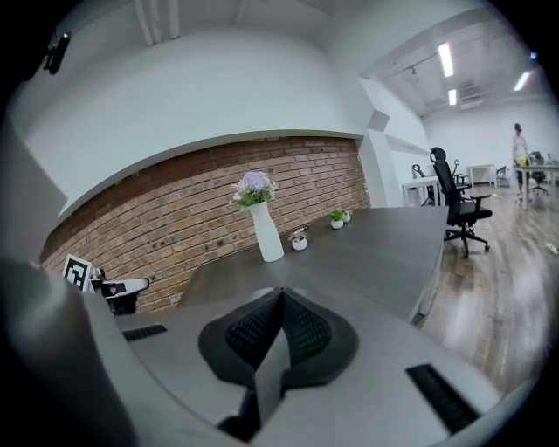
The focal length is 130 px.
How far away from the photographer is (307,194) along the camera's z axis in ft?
3.263

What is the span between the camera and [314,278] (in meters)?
0.334

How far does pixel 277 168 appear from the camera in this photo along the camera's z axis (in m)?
0.894

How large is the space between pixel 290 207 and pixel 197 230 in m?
0.630

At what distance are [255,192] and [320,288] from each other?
33.4 cm

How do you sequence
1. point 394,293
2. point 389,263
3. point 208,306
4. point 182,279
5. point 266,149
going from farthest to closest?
point 266,149, point 182,279, point 208,306, point 389,263, point 394,293

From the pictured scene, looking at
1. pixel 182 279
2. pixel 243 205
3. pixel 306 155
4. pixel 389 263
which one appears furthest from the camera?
pixel 306 155

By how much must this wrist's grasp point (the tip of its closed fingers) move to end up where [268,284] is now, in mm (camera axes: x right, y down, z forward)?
(-32, 126, 261)

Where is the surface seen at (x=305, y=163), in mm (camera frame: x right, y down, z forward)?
(185, -473, 981)

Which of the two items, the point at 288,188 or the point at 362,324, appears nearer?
the point at 362,324

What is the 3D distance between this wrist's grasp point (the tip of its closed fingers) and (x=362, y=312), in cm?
19.2

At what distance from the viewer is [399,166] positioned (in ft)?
5.437

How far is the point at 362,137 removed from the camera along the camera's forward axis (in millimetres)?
1118

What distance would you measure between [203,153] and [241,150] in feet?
0.797

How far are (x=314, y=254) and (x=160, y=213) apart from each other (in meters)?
0.870

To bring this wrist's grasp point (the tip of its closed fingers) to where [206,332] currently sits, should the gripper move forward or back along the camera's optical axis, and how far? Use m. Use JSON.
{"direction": "back", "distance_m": 0.054}

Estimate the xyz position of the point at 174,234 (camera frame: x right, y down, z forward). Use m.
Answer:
(-0.639, 0.064, 0.658)

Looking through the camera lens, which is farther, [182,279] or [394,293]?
[182,279]

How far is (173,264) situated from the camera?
2.145ft

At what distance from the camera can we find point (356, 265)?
0.318 meters

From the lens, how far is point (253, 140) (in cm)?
82.0

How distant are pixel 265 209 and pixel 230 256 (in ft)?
1.401

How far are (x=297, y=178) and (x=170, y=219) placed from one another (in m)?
0.891

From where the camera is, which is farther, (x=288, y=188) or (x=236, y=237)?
(x=288, y=188)

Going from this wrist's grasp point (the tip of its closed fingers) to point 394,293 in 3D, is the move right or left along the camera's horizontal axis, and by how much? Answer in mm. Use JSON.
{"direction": "right", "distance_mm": 217}

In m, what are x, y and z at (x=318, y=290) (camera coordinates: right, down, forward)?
(0.085, 0.155, 0.282)

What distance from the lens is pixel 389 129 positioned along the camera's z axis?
1425mm
